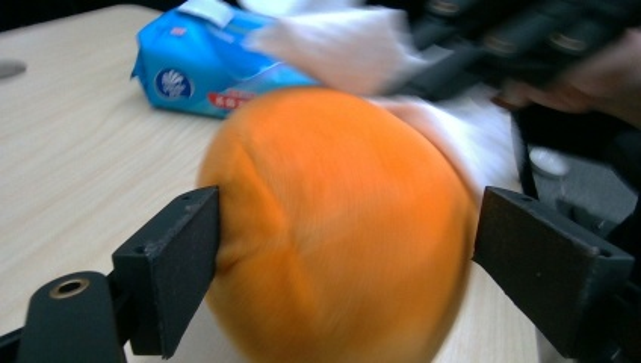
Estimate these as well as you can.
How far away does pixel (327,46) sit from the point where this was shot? Roughly 0.113 m
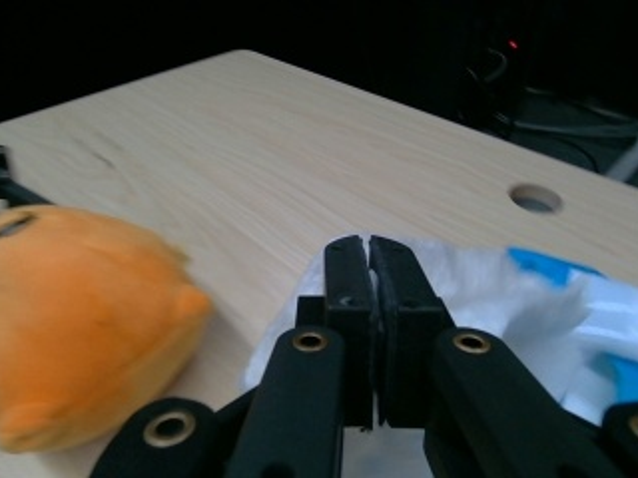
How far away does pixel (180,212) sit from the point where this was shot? Roughly 0.400 m
